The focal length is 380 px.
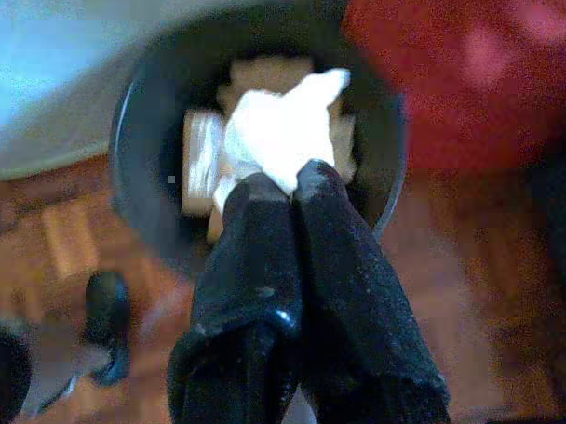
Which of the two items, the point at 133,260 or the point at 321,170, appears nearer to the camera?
the point at 321,170

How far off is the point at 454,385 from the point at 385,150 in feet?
1.511

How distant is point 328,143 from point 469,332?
645mm

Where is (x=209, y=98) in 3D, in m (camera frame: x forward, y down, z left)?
(0.486, -0.150, 0.096)

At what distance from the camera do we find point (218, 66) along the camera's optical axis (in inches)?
17.53

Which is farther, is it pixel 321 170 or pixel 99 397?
pixel 99 397

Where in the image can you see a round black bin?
[144, 165]

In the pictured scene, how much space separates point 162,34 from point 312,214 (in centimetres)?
38.9

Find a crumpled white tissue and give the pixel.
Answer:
[282,129]

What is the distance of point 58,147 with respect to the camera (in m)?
0.589

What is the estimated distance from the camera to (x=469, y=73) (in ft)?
1.135

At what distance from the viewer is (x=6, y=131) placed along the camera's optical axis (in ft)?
1.575

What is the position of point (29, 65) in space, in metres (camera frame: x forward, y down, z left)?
(0.362, -0.145, 0.251)

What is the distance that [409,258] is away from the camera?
632mm

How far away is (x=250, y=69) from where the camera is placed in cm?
44.5

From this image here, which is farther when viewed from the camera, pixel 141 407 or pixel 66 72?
pixel 141 407

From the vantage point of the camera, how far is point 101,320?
24.07 inches

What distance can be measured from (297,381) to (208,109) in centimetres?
47.0

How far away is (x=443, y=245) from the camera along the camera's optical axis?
0.627 meters
